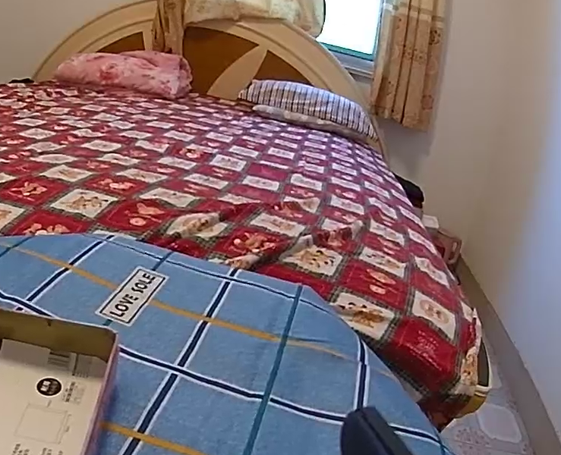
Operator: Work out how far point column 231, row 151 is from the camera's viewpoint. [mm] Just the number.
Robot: 1250
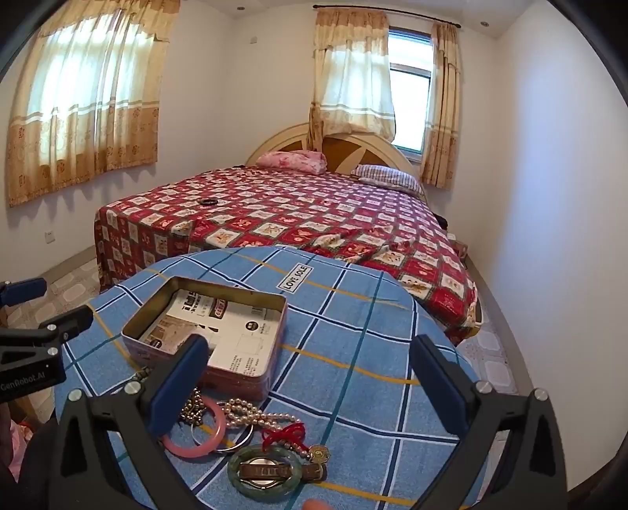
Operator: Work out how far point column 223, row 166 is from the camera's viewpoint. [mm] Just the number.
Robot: 2641
